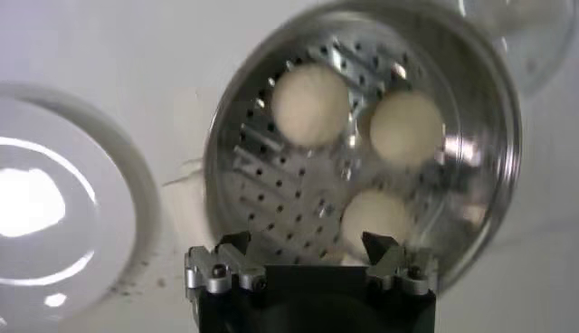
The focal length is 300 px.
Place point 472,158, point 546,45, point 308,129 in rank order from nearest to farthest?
point 308,129, point 472,158, point 546,45

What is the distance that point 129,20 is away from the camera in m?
0.38

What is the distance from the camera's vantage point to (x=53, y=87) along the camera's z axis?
377 mm

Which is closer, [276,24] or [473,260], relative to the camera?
[473,260]

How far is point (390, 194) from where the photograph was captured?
0.32m

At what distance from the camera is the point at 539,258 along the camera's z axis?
627 millimetres

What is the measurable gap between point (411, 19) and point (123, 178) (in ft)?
1.29

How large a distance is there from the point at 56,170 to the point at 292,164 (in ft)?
1.08

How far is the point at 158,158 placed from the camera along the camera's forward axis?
42.4 centimetres

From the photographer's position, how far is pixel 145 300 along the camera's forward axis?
1.552 ft

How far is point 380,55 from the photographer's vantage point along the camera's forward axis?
0.30 meters

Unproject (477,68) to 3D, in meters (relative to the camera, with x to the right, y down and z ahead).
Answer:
(0.170, -0.092, 0.272)

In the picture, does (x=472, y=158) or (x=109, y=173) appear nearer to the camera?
(x=472, y=158)

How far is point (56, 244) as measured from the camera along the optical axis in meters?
0.42

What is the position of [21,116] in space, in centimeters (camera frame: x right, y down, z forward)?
(-33.7, -6.4, 36.5)

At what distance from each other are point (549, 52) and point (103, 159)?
2.396 feet

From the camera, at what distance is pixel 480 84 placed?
11.19 inches

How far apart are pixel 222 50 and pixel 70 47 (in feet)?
0.61

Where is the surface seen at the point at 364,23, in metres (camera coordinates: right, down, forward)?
(0.066, -0.134, 0.273)

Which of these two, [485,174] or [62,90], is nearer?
[485,174]

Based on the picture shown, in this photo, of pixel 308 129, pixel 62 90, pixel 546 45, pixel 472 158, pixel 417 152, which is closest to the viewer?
pixel 308 129

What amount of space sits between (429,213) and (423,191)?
0.03 meters

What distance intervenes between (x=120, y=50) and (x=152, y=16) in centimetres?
6.0
